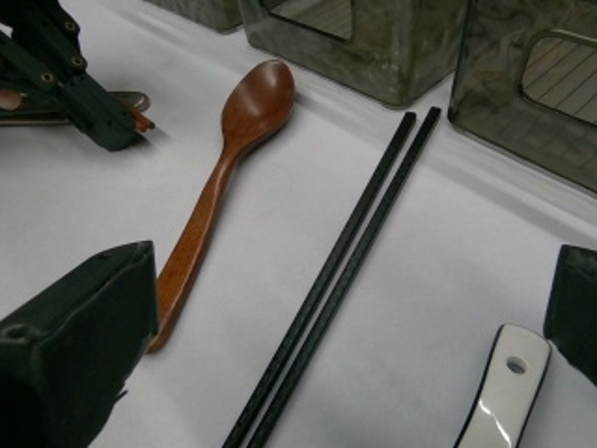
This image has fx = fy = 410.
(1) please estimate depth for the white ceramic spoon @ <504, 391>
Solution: approx. 0.123m
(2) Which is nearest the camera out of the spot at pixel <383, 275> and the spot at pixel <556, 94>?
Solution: the spot at pixel <383, 275>
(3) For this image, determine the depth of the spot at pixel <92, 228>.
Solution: approx. 0.209m
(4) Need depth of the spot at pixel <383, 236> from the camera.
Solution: approx. 0.179m
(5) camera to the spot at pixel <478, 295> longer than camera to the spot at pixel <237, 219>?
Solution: no
